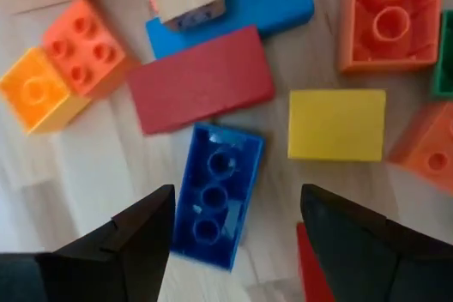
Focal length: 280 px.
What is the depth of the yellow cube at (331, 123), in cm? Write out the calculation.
True span ~ 3.8 cm
Opposite edges: (289, 123), (384, 125)
Span in pixels = sqrt((384 - 289)**2 + (125 - 123)**2) = 95 px
Distance = focal length * true span / span in pixels = 280 * 3.8 / 95 = 11.2 cm
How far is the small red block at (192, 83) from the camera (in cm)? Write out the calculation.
True span ~ 5.8 cm
Opposite edges: (134, 102), (266, 61)
Span in pixels = sqrt((266 - 134)**2 + (102 - 61)**2) = 138 px
Distance = focal length * true span / span in pixels = 280 * 5.8 / 138 = 11.8 cm
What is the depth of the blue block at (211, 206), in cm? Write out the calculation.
True span ~ 6.3 cm
Opposite edges: (199, 260), (230, 130)
Span in pixels = sqrt((230 - 199)**2 + (260 - 130)**2) = 134 px
Distance = focal length * true span / span in pixels = 280 * 6.3 / 134 = 13.2 cm
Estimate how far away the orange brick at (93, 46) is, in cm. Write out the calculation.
True span ~ 3.3 cm
Opposite edges: (61, 72), (112, 32)
Span in pixels = sqrt((112 - 61)**2 + (72 - 32)**2) = 65 px
Distance = focal length * true span / span in pixels = 280 * 3.3 / 65 = 14.2 cm
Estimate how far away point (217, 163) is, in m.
0.128
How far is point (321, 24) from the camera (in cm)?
13.3
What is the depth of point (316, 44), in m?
0.134
